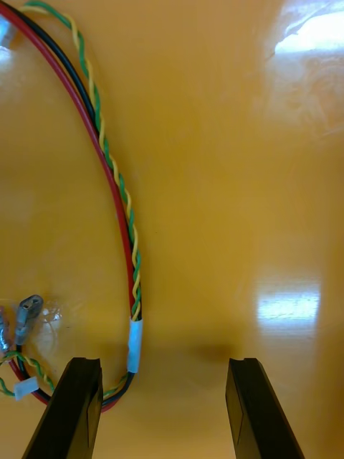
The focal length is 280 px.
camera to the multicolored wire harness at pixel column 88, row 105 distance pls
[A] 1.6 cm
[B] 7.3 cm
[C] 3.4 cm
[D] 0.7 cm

[B]

